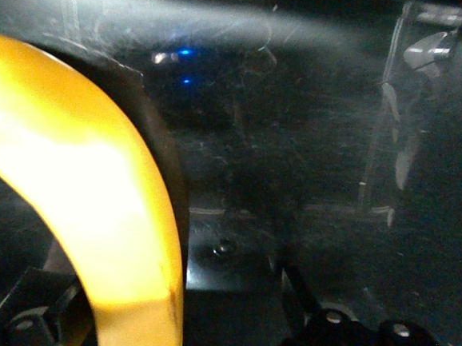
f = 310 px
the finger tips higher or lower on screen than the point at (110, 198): Lower.
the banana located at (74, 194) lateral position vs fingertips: Left by 1.2 in.
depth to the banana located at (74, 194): 3.7 in.
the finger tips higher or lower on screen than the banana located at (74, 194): Lower.
